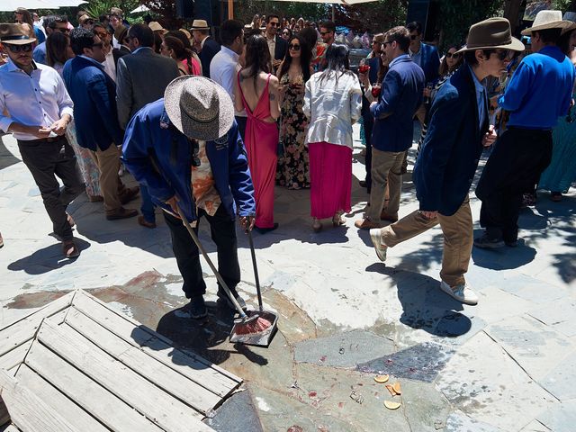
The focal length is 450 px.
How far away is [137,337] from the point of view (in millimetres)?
3111

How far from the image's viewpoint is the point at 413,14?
30.9 feet

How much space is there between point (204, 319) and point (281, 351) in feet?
2.24

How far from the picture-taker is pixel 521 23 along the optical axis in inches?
404

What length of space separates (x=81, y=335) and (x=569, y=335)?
3367 mm

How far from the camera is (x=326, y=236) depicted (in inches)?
194

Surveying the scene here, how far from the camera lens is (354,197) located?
5.98 meters

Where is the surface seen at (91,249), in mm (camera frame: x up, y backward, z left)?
(-346, -4660, 2014)

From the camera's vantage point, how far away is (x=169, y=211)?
125 inches

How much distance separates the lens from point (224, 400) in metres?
2.63

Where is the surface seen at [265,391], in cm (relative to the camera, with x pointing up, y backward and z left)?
(-107, -276, 13)

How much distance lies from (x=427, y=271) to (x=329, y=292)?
37.9 inches

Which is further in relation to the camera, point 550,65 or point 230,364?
point 550,65

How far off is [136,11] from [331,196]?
17.7 meters

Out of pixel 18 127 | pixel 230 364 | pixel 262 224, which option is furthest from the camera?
pixel 262 224

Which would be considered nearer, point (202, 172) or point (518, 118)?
point (202, 172)

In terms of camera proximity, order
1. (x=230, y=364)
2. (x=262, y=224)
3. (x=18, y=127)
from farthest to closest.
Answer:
(x=262, y=224) → (x=18, y=127) → (x=230, y=364)

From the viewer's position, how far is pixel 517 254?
14.2ft

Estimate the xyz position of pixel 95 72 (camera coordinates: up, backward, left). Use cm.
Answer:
(149, -472, 199)

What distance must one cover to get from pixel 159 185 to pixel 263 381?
4.70 ft

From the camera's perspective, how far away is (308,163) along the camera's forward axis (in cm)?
615

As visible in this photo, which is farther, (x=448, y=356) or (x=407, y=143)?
(x=407, y=143)

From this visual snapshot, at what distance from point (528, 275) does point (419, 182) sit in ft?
4.81
